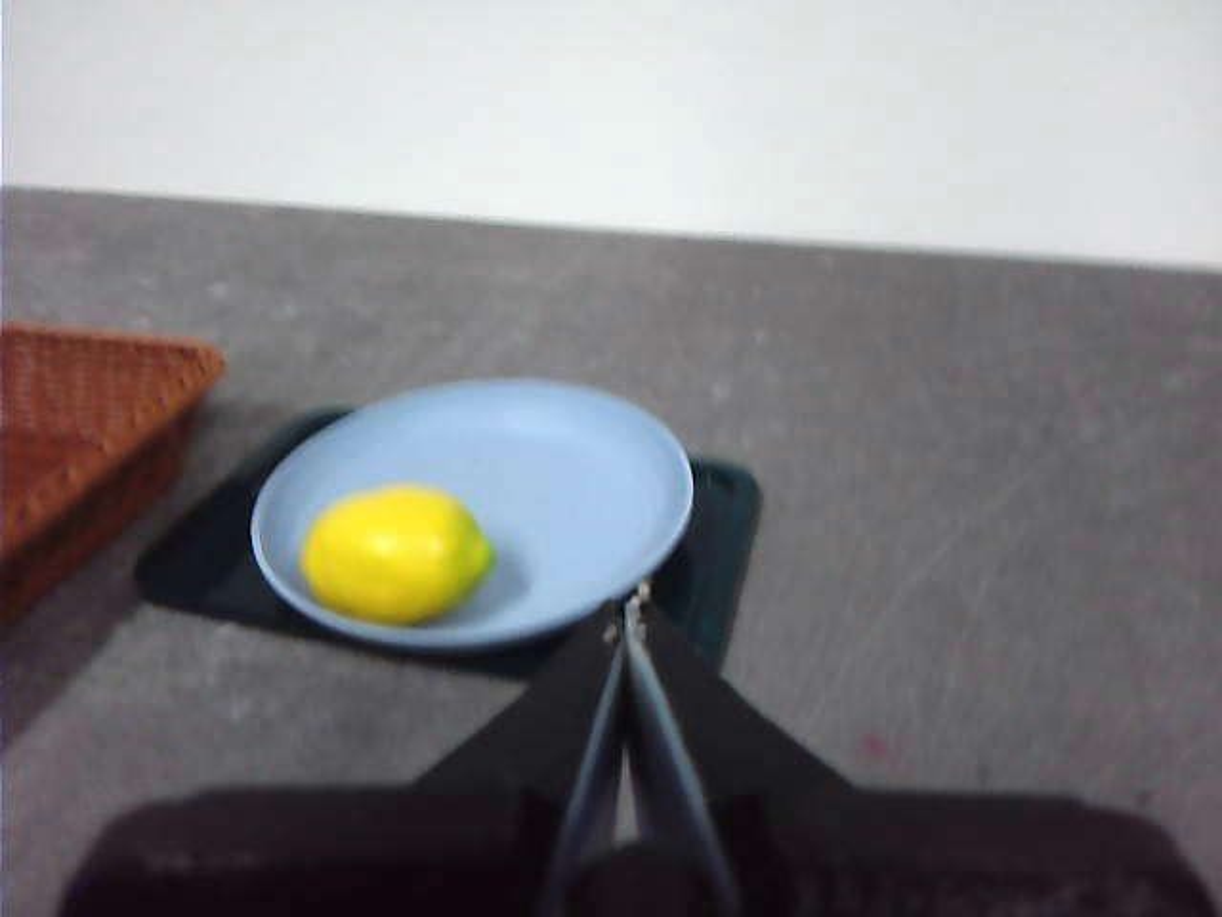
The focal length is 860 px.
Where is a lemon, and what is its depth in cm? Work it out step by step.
Pixel: (396, 556)
Edge pixels: (303, 577), (484, 537)
Span in pixels = √((484 - 303)² + (577 - 537)²) = 185 px
Actual span ≈ 7.4 cm
Depth = focal length × actual span / span in pixels = 860 × 7.4 / 185 = 34.4 cm
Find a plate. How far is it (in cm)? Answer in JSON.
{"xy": [575, 480], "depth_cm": 43.7}
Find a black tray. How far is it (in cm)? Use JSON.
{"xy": [726, 528], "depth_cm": 41.4}
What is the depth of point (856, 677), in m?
0.345
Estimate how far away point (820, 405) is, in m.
0.521
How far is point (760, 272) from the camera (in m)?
0.698
